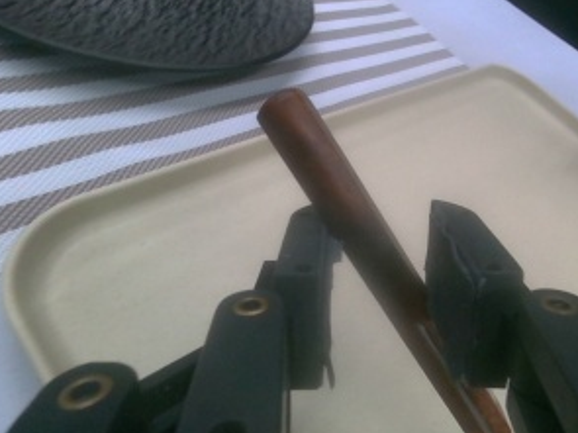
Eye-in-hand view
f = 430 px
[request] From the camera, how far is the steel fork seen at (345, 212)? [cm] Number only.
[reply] 8.6
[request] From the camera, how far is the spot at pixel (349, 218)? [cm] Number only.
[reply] 8.7
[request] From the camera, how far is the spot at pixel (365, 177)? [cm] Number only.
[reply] 21.9
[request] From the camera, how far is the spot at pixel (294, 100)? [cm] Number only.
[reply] 8.3
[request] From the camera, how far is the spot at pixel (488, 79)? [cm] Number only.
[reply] 33.2
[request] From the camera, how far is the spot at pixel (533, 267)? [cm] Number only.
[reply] 21.3
